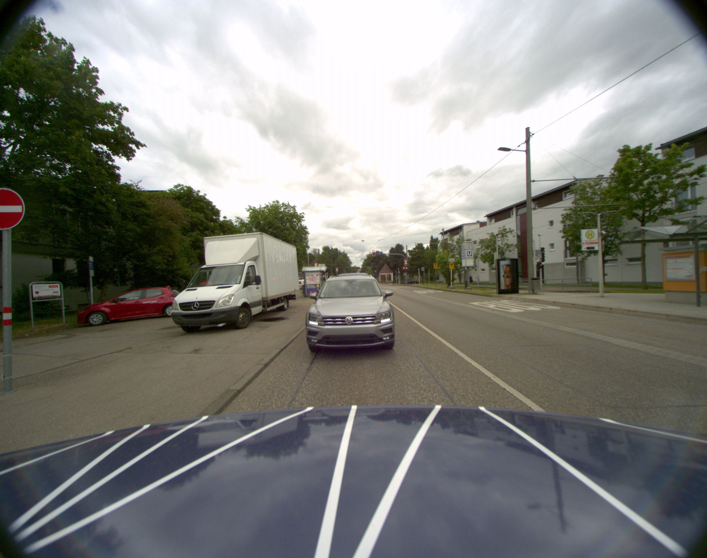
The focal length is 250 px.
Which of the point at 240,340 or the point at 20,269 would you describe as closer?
the point at 240,340

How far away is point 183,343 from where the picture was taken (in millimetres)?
6766

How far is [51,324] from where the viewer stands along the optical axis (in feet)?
37.3

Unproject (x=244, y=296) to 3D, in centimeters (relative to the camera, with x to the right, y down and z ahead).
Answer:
(-362, 48, 817)

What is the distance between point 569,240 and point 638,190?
7763 mm

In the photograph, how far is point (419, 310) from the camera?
12217 mm

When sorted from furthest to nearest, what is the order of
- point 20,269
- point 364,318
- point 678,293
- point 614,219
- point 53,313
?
point 614,219, point 20,269, point 53,313, point 678,293, point 364,318

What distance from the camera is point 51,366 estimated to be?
5.35 meters

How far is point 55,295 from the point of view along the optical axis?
1084cm

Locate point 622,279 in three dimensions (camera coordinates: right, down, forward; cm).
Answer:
(2484, -21, 2303)

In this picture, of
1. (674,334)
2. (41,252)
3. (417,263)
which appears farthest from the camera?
(417,263)

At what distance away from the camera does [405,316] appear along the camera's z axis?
34.0 ft

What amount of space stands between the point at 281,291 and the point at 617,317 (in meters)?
12.5

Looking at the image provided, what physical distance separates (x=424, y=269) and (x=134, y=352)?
56861 millimetres

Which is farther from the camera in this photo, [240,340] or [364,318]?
[240,340]

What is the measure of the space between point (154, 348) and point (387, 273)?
2891 inches

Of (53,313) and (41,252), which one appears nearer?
(53,313)

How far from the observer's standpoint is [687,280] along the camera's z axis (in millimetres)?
8394

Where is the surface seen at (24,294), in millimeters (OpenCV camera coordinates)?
(-15896, 634, 11944)

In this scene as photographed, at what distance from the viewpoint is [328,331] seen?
4598 mm

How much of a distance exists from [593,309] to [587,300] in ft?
9.68

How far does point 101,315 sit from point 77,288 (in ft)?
23.0

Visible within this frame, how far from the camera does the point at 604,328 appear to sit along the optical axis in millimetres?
7229
